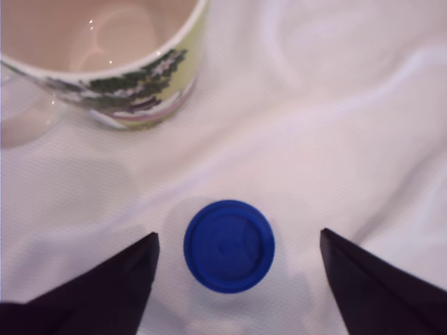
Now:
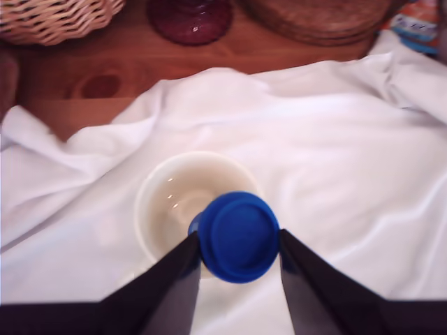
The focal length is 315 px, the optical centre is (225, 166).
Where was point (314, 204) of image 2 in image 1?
[329, 49]
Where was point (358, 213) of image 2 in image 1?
[392, 65]
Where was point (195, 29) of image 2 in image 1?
out of view
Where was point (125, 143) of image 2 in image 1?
out of view
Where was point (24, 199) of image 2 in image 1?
out of view
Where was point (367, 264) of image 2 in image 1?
[398, 134]
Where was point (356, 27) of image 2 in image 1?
out of view
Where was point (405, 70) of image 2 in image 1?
out of view
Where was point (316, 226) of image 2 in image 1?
[329, 80]
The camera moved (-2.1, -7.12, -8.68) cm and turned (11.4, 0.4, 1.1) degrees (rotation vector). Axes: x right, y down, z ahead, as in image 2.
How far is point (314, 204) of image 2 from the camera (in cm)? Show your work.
In image 1: (329, 49)
Lens distortion: small
With the camera's turn undone = (329, 49) rotated by (-11.4, -0.4, -1.1) degrees = (320, 115)
Shift in y = 115 − 204 = -89 px
Pixels from centre = 115 − 166 = -51 px
Depth = (focal length × move down − pixels from centre × move ahead) / shift = (315 × (-7.12) − (-51) × (-8.68)) / (-89) = (-2242.8 − 442.68) / (-89) = -2685.48 / (-89) = 30.2 cm
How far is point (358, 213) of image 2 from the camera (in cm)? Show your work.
In image 1: (392, 65)
Lens distortion: small
With the camera's turn undone = (392, 65) rotated by (-11.4, -0.4, -1.1) degrees = (381, 128)
Shift in y = 128 − 213 = -85 px
Pixels from centre = 128 − 166 = -38 px
Depth = (focal length × move down − pixels from centre × move ahead) / shift = (315 × (-7.12) − (-38) × (-8.68)) / (-85) = (-2242.8 − 329.84) / (-85) = -2572.64 / (-85) = 30.3 cm
